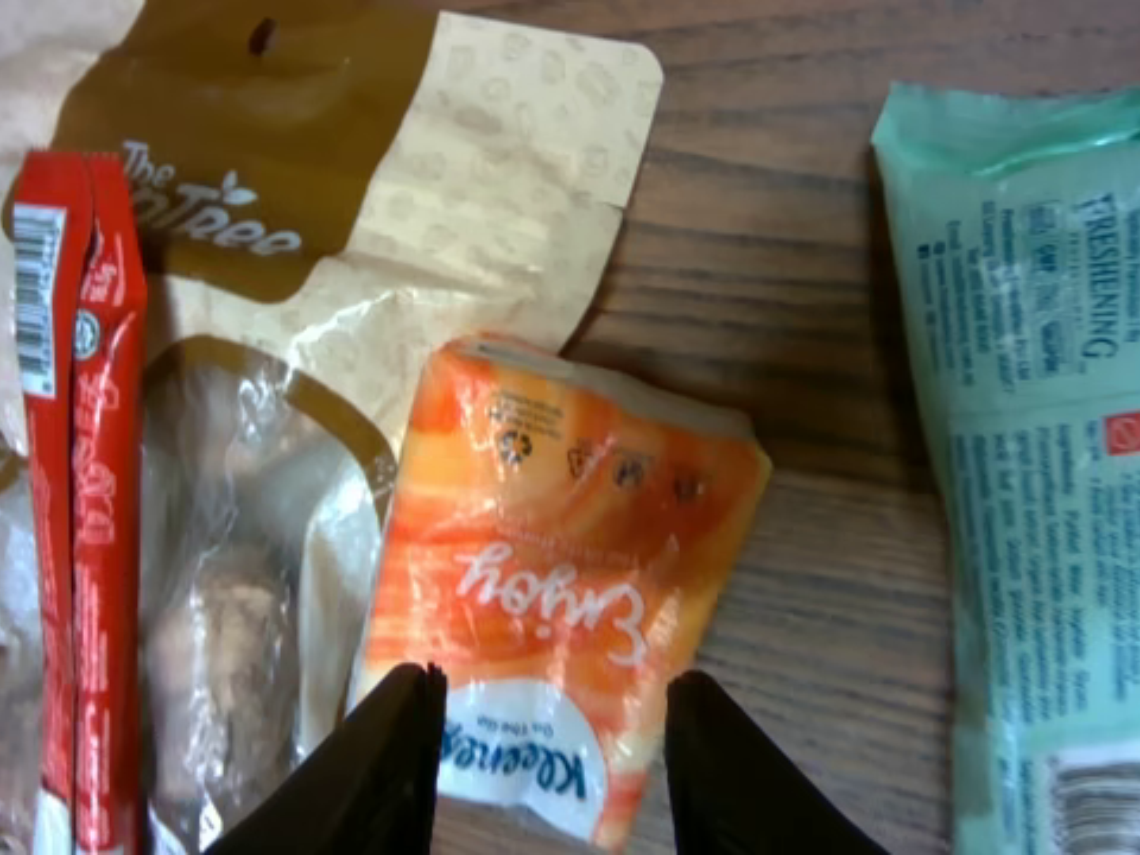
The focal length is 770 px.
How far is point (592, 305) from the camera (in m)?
0.140
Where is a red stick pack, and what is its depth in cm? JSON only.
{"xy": [81, 286], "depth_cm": 12.7}
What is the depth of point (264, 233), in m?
0.133
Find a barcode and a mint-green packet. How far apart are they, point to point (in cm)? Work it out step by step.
Barcode: pixel (34, 217), depth ≈ 13.1 cm
Mint-green packet: pixel (1105, 217), depth ≈ 9.0 cm
Difference across the image ≈ 15.5 cm
Depth difference = 13.1 − 9.0 = 4.1 cm
Distance = √(difference across the image² + depth difference²) = √(15.5² + 4.1²) = 16.0 cm
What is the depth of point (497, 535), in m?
0.120
